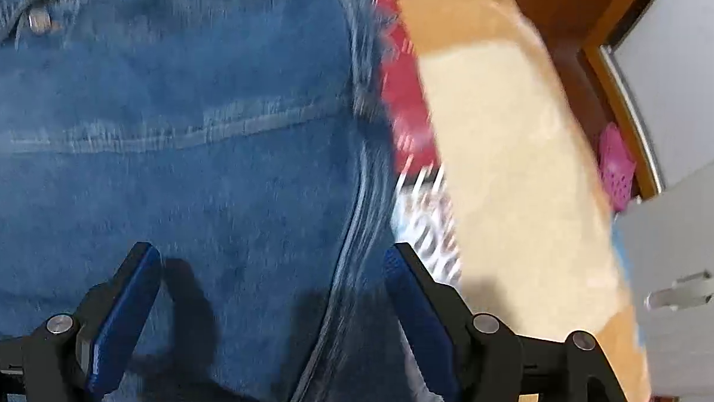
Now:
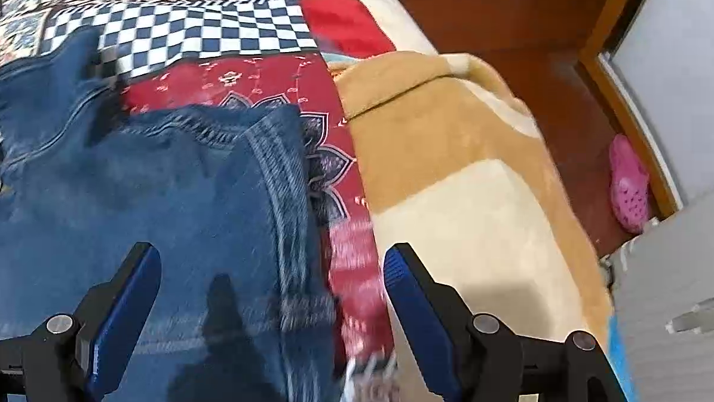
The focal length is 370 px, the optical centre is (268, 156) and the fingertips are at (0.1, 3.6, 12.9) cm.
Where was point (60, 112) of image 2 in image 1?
out of view
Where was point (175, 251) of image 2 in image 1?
[241, 59]
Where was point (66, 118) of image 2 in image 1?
out of view
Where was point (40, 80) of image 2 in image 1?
out of view
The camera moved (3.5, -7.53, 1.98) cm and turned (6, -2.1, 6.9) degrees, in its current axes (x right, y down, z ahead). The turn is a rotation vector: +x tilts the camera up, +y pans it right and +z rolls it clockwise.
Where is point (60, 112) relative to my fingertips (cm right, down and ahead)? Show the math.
In image 1: out of view, so can't triangulate
Depth by eye ~ 22.3 cm
Right of the camera ~ -14.2 cm
Down from the camera ~ -3.0 cm
Offset = (right, down, depth) - fingertips = (-14.2, -3.0, 22.3) - (0.1, 3.6, 12.9) = (-14.3, -6.6, 9.4) cm
If I closed now, would that point be between the fingertips? no
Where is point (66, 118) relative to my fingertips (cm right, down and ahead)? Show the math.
In image 1: out of view, so can't triangulate
Depth by eye ~ 22.0 cm
Right of the camera ~ -13.5 cm
Down from the camera ~ -2.5 cm
Offset = (right, down, depth) - fingertips = (-13.5, -2.5, 22.0) - (0.1, 3.6, 12.9) = (-13.6, -6.1, 9.1) cm
If I closed now, would that point be between the fingertips? no
